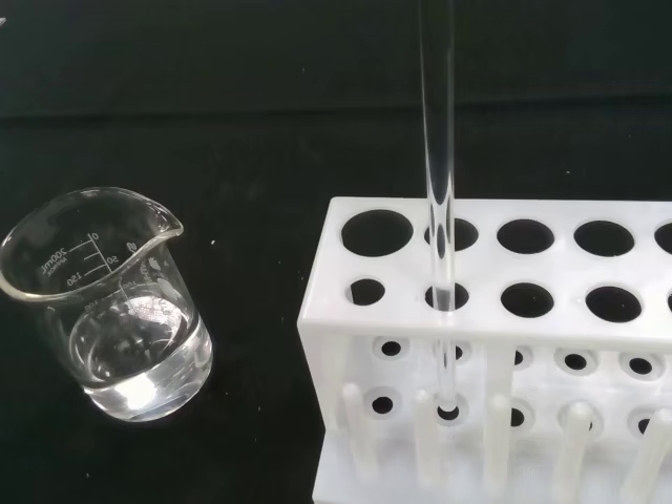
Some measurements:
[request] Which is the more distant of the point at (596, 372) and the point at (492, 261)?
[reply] the point at (596, 372)
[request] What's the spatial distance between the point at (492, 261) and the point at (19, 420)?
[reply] 25.1 cm
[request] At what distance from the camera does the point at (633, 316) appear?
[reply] 22.9 cm
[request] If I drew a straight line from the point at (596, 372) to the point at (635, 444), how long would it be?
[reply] 3.7 cm
